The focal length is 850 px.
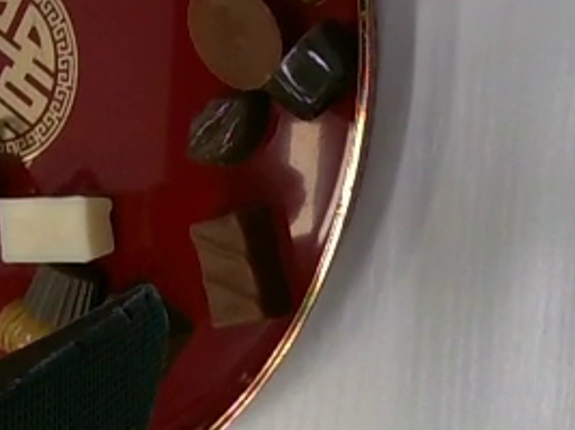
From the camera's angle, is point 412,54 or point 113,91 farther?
point 113,91

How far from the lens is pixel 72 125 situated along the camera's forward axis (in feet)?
0.978

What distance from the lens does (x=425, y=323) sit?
24.6 centimetres

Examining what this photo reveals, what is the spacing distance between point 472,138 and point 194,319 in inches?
4.26

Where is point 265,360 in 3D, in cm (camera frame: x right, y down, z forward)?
(-0.5, 4.2, 24.8)

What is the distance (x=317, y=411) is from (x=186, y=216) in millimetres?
75

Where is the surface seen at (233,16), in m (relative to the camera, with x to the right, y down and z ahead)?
(-0.015, -0.057, 0.245)

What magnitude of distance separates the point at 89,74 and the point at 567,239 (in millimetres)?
166

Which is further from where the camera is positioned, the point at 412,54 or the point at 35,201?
the point at 35,201

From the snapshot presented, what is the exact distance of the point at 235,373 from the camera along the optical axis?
272 mm

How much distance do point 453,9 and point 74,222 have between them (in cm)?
13.6

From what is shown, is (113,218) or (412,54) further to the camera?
(113,218)

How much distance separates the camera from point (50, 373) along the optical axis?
11.2 cm

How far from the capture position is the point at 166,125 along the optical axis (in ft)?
0.916

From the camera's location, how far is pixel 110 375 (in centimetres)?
13.2

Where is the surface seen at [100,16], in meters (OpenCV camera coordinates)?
(-0.060, -0.065, 0.289)

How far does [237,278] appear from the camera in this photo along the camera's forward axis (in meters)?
0.255

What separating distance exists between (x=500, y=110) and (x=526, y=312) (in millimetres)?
57

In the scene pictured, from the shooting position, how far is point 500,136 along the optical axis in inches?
9.03

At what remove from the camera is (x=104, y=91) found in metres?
0.290

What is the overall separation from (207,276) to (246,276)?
0.044 ft
